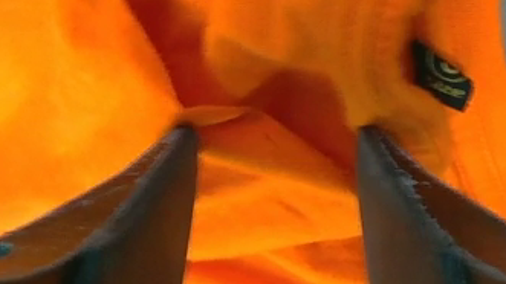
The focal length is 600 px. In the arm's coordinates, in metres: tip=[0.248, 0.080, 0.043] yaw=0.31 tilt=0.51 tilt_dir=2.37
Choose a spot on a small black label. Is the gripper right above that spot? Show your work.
Small black label: pixel (444, 75)
Spot straight below the gripper: (279, 130)
Error right in the picture ≈ 0.039 m
Error up in the picture ≈ 0.012 m
Picture right, in the arm's axes = (cos(yaw), sin(yaw)) = (cos(0.31), sin(0.31)) = (0.952, 0.305)
Picture up, in the arm's axes = (-sin(yaw), cos(yaw)) = (-0.305, 0.952)
Move = error right × picture right + error up × picture up = 0.039 × (0.952, 0.305) + 0.012 × (-0.305, 0.952) = (0.033, 0.023) m
New position = tip + move = (0.248, 0.080) + (0.033, 0.023) = (0.281, 0.103) m
Distance to move = √(0.033² + 0.023²) = 0.040 m
Lined up (within 0.02 m)? 0.040 ≥ 0.02, so no
